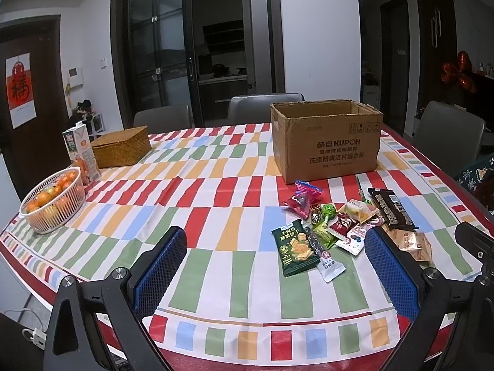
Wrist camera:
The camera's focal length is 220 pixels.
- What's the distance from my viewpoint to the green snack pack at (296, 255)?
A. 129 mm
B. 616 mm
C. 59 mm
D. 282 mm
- D
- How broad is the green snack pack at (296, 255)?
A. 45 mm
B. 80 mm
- A
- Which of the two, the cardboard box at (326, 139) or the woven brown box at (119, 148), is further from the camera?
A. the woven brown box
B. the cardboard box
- A
